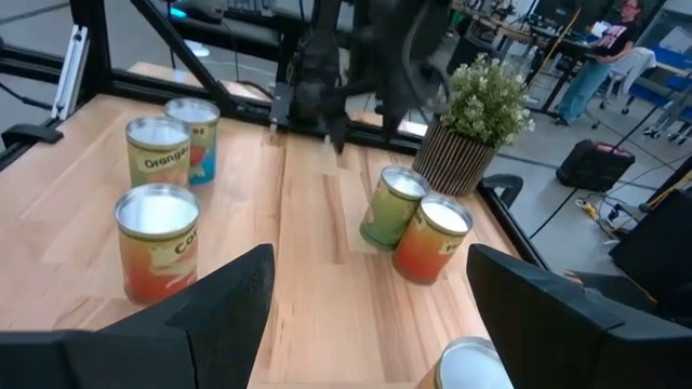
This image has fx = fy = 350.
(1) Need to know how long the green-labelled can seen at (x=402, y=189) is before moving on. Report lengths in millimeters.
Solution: About 116mm
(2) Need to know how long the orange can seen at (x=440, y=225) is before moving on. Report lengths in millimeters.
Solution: About 118mm
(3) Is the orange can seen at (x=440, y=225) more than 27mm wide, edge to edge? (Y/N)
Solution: Y
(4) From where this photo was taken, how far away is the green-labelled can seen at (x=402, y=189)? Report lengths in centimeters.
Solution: About 44cm
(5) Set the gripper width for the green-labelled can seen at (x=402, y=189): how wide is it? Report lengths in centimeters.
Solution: About 6cm
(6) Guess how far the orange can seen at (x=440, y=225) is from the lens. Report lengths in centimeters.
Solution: About 40cm
